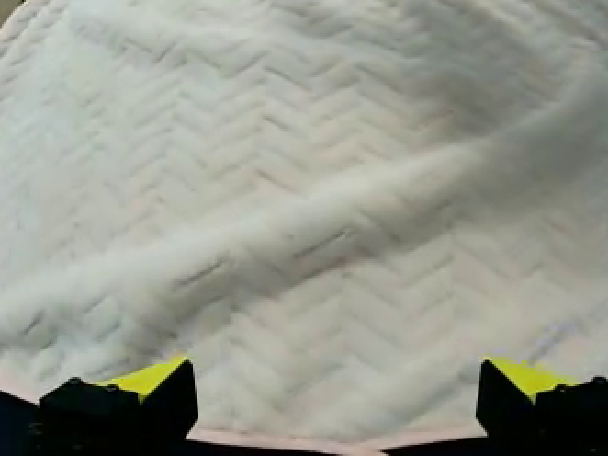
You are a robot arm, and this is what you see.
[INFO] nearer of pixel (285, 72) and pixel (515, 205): Pixel (515, 205)
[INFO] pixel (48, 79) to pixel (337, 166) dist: 217 millimeters
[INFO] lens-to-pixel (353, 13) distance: 221 millimeters
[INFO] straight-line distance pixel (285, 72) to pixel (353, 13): 66 millimeters
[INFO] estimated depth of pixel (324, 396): 159 millimeters
